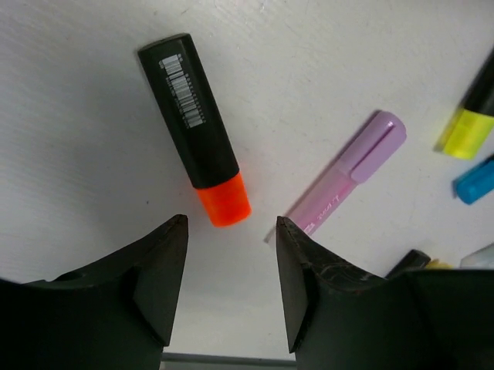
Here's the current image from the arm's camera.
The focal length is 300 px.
Find the depth of the yellow highlighter at column 471, row 126. [cm]

~20.3 cm

how far away is the orange highlighter at column 170, row 61 from the camera in this shot
[cm]

~12.6 cm

Would the orange highlighter at column 170, row 61 make it through a 1 cm-wide passage? (Y/N)

N

How long is it, the orange highlighter at column 170, row 61, in cm?

~10.4 cm

